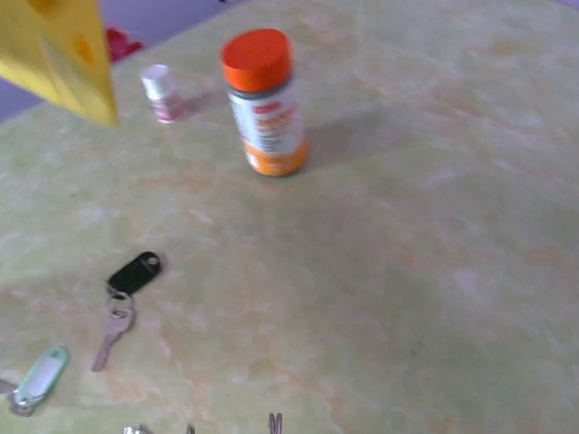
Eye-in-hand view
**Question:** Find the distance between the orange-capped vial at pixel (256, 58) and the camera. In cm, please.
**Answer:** 33.3

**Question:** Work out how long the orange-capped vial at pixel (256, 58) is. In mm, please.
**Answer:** 113

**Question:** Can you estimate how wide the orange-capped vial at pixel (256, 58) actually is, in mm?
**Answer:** 51

